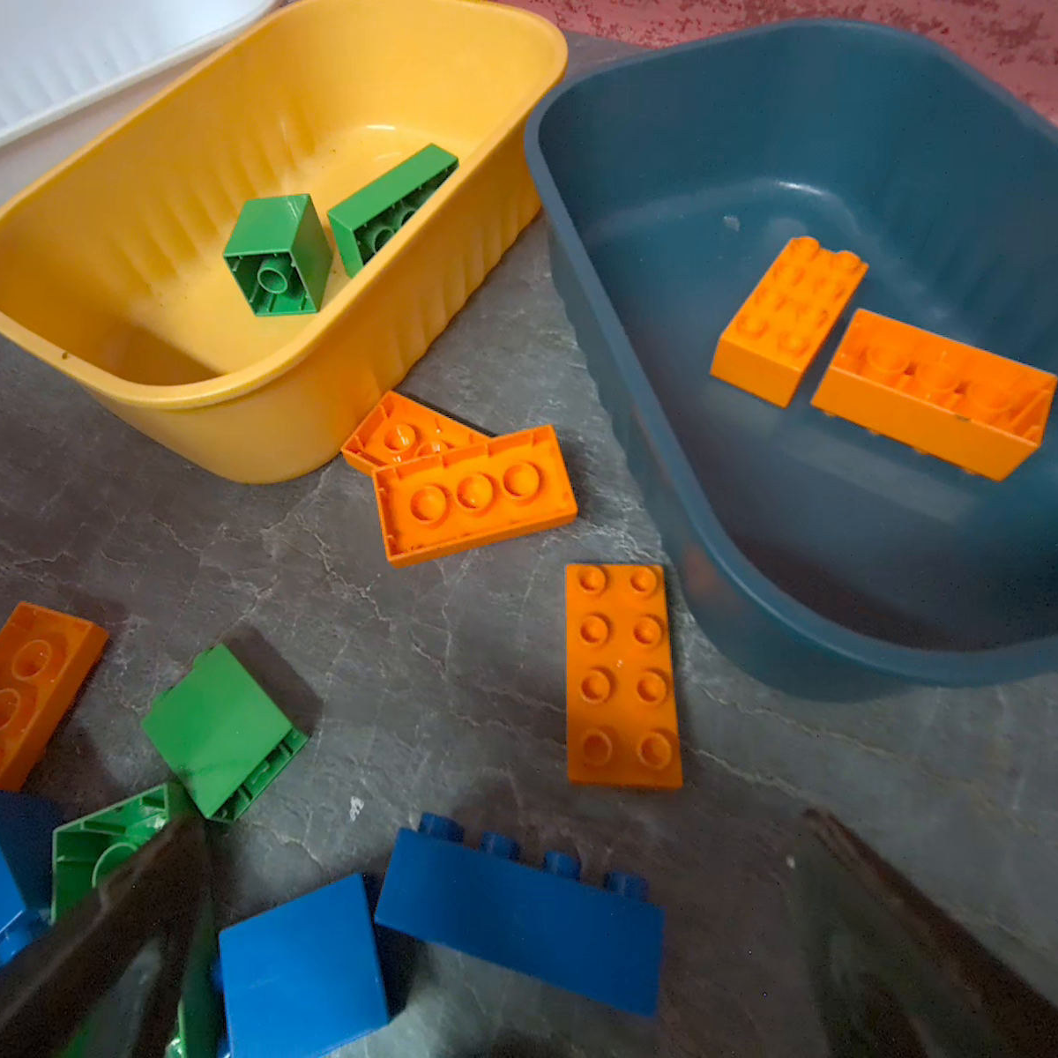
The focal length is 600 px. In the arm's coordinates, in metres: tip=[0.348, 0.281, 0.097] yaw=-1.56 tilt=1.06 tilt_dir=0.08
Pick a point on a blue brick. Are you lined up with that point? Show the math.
Blue brick: pixel (571, 935)
Where the gripper would land if lowered vertically: (508, 878)
Error right in the picture ≈ 0.014 m
Error up in the picture ≈ -0.010 m
Picture right, in the arm's axes = (cos(yaw), sin(yaw)) = (cos(-1.56), sin(-1.56)) = (0.011, -1.000)
Picture up, in the arm's axes = (-sin(yaw), cos(yaw)) = (1.000, 0.011)
Move = error right × picture right + error up × picture up = 0.014 × (0.011, -1.000) + (-0.010) × (1.000, 0.011) = (-0.010, -0.014) m
Target = tip + move = (0.348, 0.281) + (-0.010, -0.014) = (0.338, 0.267) m
Length of the move = √((-0.010)² + (-0.014)²) = 0.017 m
Lined up (within 0.02 m)? 0.017 < 0.02, so yes
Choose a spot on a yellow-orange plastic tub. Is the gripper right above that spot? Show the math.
Yellow-orange plastic tub: pixel (95, 273)
Where the gripper would land if lowered vertically: (508, 878)
Error right in the picture ≈ -0.180 m
Error up in the picture ≈ 0.223 m
Picture right, in the arm's axes = (cos(yaw), sin(yaw)) = (cos(-1.56), sin(-1.56)) = (0.011, -1.000)
Picture up, in the arm's axes = (-sin(yaw), cos(yaw)) = (1.000, 0.011)
Move = error right × picture right + error up × picture up = -0.180 × (0.011, -1.000) + 0.223 × (1.000, 0.011) = (0.221, 0.182) m
Target = tip + move = (0.348, 0.281) + (0.221, 0.182) = (0.569, 0.463) m
Length of the move = √(0.221² + 0.182²) = 0.286 m
Lined up (within 0.02 m)? 0.286 ≥ 0.02, so no
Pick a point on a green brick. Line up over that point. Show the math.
Green brick: pixel (225, 740)
Where the gripper would land if lowered vertically: (508, 878)
Error right in the picture ≈ -0.085 m
Error up in the picture ≈ 0.035 m
Picture right, in the arm's axes = (cos(yaw), sin(yaw)) = (cos(-1.56), sin(-1.56)) = (0.011, -1.000)
Picture up, in the arm's axes = (-sin(yaw), cos(yaw)) = (1.000, 0.011)
Move = error right × picture right + error up × picture up = -0.085 × (0.011, -1.000) + 0.035 × (1.000, 0.011) = (0.034, 0.085) m
Target = tip + move = (0.348, 0.281) + (0.034, 0.085) = (0.382, 0.366) m
Length of the move = √(0.034² + 0.085²) = 0.092 m
Lined up before moving (within 0.02 m)? 0.092 ≥ 0.02, so no
